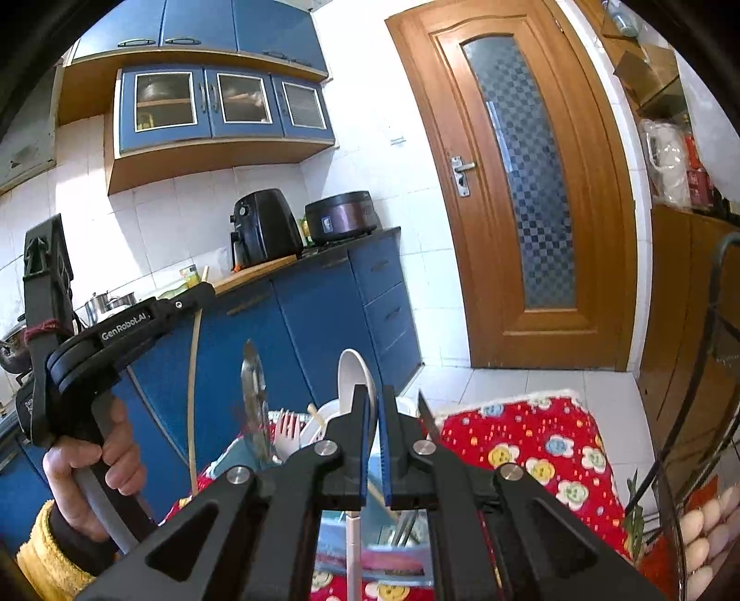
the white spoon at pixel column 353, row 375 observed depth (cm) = 16
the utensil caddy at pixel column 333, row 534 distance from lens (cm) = 15
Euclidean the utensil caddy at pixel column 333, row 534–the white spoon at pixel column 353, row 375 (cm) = 11
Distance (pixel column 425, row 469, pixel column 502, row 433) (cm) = 31
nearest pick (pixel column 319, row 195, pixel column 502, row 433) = pixel column 502, row 433
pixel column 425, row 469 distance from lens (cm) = 8
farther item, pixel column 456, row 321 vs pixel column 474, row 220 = pixel column 456, row 321
